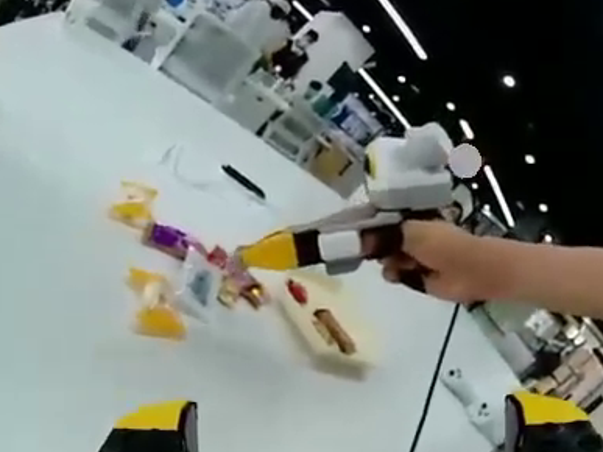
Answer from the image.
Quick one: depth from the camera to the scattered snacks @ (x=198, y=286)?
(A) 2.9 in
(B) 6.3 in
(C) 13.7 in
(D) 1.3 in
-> (C)
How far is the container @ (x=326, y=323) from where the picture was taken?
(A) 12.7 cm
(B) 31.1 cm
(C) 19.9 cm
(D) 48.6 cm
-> (D)
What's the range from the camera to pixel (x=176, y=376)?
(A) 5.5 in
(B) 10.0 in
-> (B)
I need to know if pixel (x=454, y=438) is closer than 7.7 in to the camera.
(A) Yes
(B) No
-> (B)
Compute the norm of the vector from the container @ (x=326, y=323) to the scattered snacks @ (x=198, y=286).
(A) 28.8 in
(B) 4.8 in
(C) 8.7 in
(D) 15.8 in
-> (C)
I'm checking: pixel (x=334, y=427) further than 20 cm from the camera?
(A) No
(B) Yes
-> (B)
